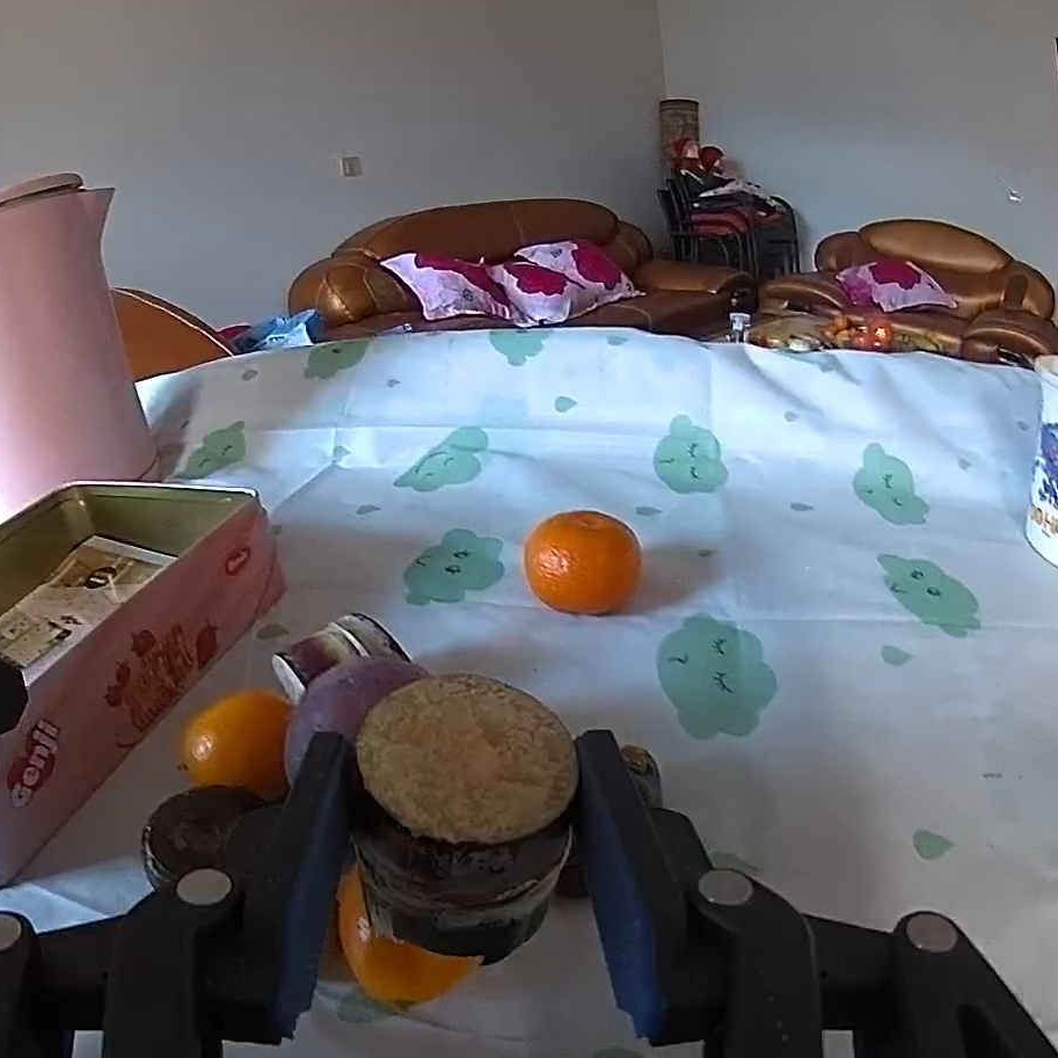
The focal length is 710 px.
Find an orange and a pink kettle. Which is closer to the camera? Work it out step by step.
Orange: at (579, 556), depth ~ 27.2 cm
Pink kettle: at (7, 269), depth ~ 33.8 cm
Compare the depths: 27.2 < 33.8
Answer: orange
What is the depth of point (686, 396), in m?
0.414
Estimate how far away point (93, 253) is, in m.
0.388
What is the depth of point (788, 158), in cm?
345.7
